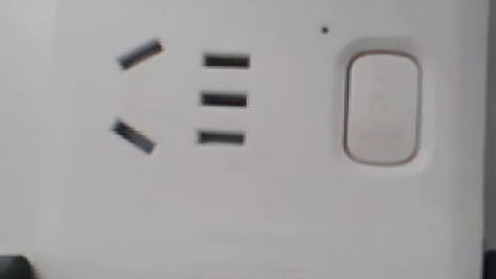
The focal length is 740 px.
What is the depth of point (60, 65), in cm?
12.2
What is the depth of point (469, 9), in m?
0.115
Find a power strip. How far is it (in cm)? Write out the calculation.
Position in the image: (259, 263)
Edges: (48, 115), (482, 127)
Apparent size = √((482 − 48)² + (127 − 115)²) = 434 px
True size ≈ 6.8 cm
Distance from the camera = focal length × true size ÷ apparent size = 740 × 6.8 ÷ 434 = 11.6 cm
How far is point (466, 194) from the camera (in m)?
0.110
